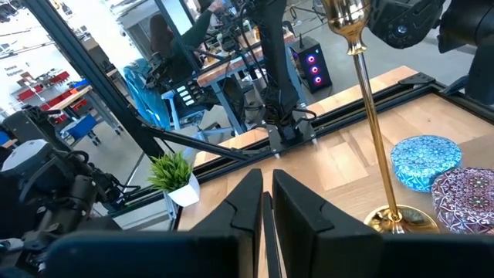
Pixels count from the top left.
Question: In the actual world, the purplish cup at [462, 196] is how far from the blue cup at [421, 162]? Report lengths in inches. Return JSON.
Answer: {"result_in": 2.0}

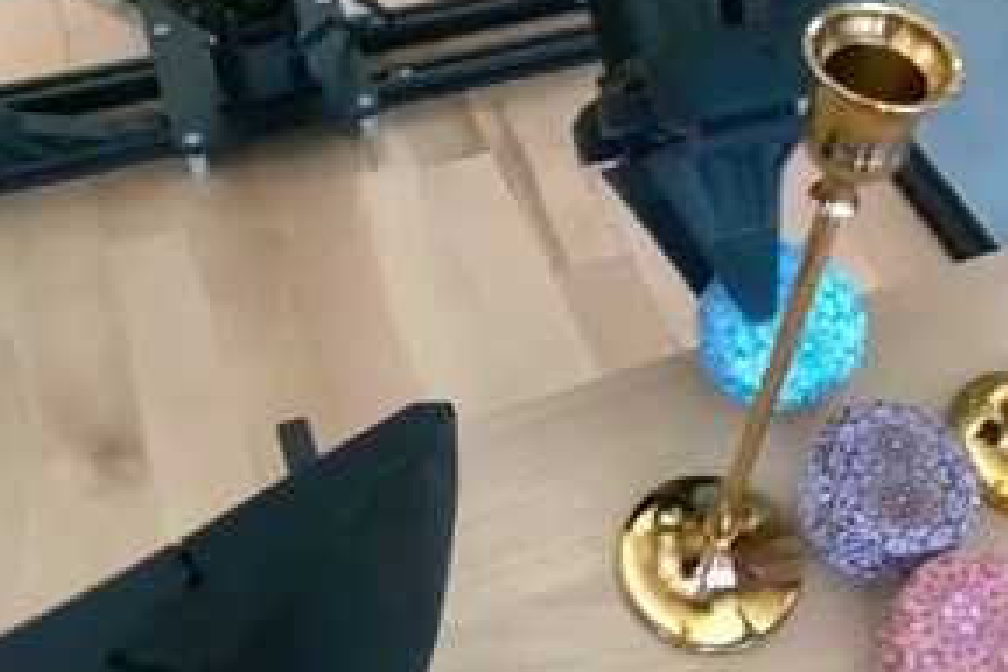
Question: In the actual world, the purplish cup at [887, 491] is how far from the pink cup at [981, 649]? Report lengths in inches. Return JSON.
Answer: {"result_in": 2.4}

